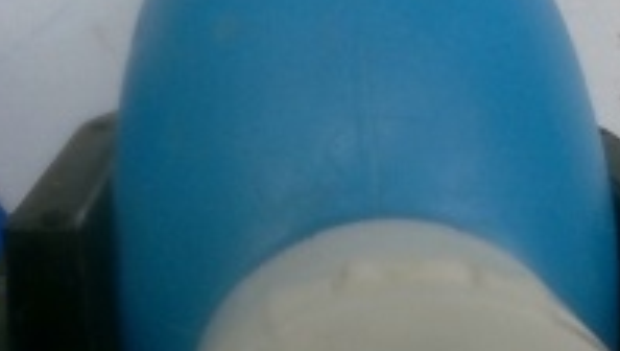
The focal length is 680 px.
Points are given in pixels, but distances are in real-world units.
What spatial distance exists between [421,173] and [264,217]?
0.055ft

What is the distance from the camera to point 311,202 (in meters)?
0.070

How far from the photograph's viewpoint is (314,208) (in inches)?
2.74

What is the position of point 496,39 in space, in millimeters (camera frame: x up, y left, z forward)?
(16, -22, 80)

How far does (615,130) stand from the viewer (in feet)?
0.765

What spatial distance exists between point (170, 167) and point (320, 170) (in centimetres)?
1.8

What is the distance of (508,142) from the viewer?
7.6 cm

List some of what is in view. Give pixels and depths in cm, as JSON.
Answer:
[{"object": "bottle", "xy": [361, 136], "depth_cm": 7.2}]

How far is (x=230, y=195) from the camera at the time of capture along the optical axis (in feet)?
0.238

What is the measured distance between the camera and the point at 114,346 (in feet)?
0.269

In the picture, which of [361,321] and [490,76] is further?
[490,76]

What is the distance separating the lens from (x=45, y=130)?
0.224 metres

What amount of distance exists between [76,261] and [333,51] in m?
0.036

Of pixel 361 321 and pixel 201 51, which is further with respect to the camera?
pixel 201 51

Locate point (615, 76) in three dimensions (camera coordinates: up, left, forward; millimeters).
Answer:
(33, -101, 229)

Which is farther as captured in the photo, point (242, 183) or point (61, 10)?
point (61, 10)

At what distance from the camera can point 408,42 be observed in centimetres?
7.7
